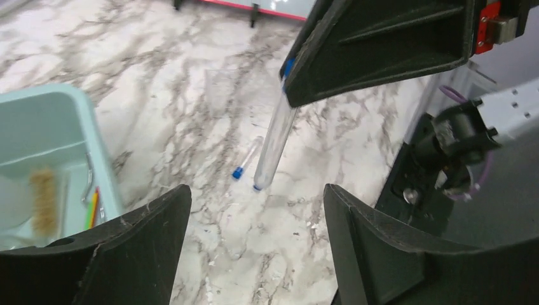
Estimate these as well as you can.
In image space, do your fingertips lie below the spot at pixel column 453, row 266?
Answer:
No.
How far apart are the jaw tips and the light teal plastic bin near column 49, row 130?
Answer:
The straight-line distance between the gripper tips and the light teal plastic bin is 32.7 cm.
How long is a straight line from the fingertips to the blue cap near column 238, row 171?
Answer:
The gap between the jaw tips and the blue cap near column 238, row 171 is about 28.9 cm.
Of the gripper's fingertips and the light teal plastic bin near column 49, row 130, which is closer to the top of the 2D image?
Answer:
The light teal plastic bin near column 49, row 130 is closer to the top edge than the gripper's fingertips.
